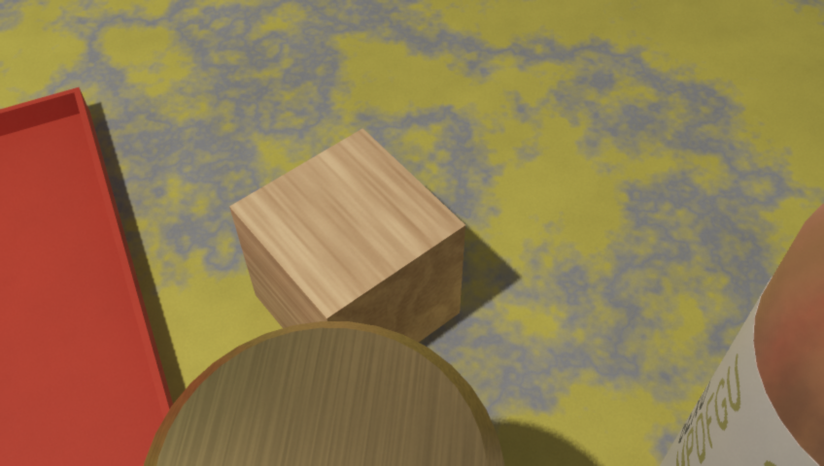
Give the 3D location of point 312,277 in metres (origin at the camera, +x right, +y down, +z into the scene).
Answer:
(-0.031, 0.014, 0.265)

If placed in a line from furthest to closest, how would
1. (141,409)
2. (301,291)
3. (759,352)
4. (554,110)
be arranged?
(554,110), (141,409), (301,291), (759,352)

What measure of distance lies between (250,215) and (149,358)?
62 mm

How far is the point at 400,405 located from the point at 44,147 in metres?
0.25

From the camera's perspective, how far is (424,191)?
0.934 feet

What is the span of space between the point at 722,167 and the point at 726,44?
7.8 cm

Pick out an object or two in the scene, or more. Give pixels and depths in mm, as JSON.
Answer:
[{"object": "cube", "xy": [353, 243], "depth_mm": 273}]

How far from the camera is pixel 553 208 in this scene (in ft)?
1.14

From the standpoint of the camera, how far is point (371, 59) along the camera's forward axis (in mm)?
401

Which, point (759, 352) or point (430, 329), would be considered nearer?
point (759, 352)

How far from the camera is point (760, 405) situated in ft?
0.57

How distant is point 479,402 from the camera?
0.602 ft

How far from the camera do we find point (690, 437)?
0.22 meters

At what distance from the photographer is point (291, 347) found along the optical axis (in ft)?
0.62

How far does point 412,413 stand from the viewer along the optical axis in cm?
17.9

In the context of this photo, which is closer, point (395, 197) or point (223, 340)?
point (395, 197)

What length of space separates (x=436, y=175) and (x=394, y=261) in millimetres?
98

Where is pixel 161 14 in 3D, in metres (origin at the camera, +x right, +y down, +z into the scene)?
(-0.122, -0.107, 0.422)
